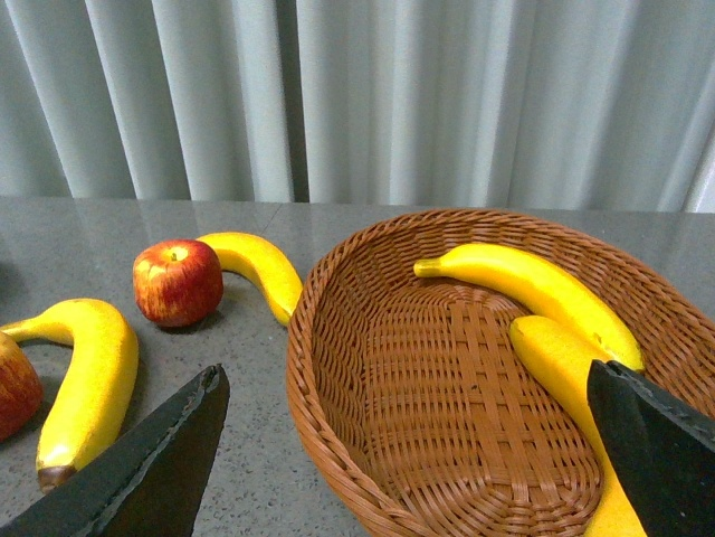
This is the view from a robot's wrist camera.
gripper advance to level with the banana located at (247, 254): 0.30 m
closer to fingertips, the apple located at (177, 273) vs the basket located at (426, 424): The basket
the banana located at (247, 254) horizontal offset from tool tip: 0.11 m to the left
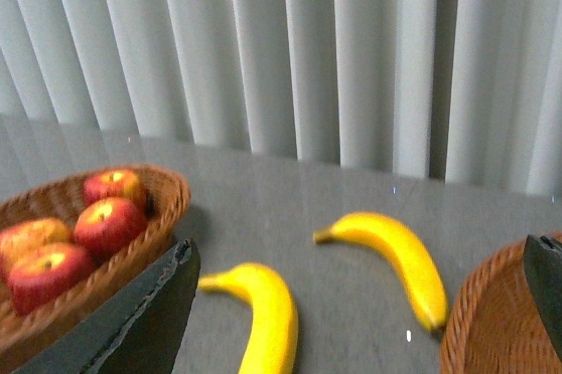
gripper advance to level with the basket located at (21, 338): 0.11 m
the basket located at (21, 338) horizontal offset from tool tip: 0.22 m to the left
